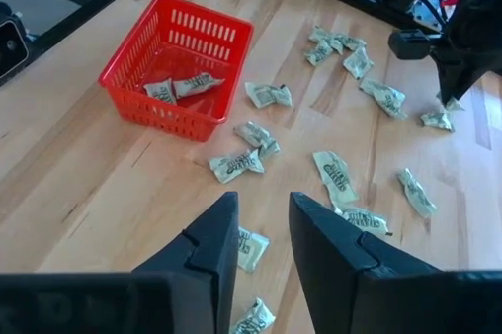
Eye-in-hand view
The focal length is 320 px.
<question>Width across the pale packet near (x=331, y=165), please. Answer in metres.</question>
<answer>0.028 metres</answer>
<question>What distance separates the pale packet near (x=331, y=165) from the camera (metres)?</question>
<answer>0.344 metres</answer>
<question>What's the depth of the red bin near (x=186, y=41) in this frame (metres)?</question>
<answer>0.382 metres</answer>
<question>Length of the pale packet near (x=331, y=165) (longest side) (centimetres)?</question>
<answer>6.3 centimetres</answer>
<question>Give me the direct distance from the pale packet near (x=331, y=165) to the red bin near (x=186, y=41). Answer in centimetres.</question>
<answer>22.1 centimetres</answer>
